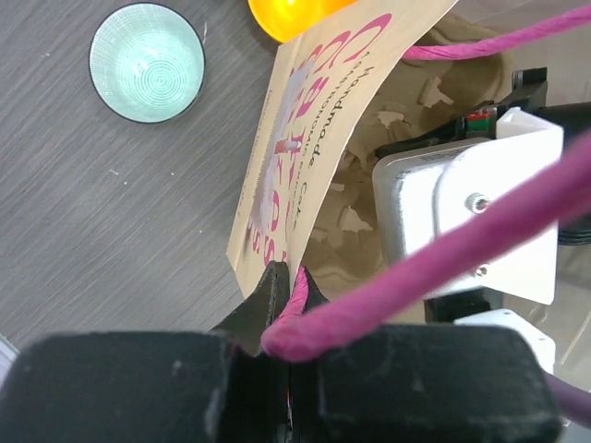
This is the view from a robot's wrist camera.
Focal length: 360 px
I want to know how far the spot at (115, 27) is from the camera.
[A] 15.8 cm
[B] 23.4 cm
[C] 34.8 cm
C
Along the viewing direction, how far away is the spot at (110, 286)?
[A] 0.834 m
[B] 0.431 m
B
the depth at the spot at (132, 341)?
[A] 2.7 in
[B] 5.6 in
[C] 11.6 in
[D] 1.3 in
D
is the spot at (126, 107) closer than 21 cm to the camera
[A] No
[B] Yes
A
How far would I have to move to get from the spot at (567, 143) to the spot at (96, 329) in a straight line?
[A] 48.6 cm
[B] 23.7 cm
A
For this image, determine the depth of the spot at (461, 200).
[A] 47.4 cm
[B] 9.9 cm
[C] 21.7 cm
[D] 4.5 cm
B
